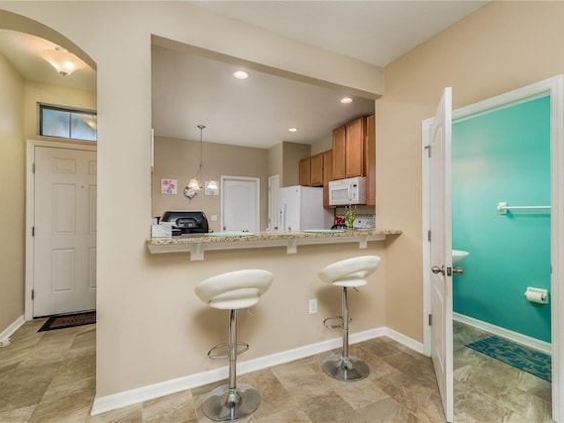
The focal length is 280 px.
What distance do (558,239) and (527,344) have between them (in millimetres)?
1637

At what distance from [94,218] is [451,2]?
13.9 feet

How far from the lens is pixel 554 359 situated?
155 centimetres

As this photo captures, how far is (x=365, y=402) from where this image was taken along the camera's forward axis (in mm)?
1754

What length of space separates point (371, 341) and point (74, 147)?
13.2 ft

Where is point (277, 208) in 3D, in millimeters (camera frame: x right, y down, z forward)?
(-94, -60, 5551)

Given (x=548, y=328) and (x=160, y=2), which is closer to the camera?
(x=160, y=2)

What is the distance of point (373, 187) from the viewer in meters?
3.42

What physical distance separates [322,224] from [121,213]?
11.4 feet

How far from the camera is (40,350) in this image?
250cm

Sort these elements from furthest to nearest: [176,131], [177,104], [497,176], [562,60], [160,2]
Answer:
[176,131]
[177,104]
[497,176]
[160,2]
[562,60]

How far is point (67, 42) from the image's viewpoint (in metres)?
1.69

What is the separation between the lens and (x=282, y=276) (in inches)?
89.4

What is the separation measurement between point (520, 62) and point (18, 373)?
418cm

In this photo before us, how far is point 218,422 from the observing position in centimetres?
160

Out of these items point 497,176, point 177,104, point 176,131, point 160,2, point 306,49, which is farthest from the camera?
point 176,131

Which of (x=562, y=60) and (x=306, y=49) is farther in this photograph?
(x=306, y=49)

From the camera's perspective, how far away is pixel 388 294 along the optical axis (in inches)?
108

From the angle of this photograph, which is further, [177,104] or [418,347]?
[177,104]

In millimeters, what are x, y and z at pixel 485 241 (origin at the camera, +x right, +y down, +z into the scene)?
(2188, 320, 2910)

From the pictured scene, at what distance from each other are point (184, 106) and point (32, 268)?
2.61 meters

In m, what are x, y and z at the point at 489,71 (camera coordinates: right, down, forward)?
(1.47, -0.99, 1.92)

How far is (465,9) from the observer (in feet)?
6.47
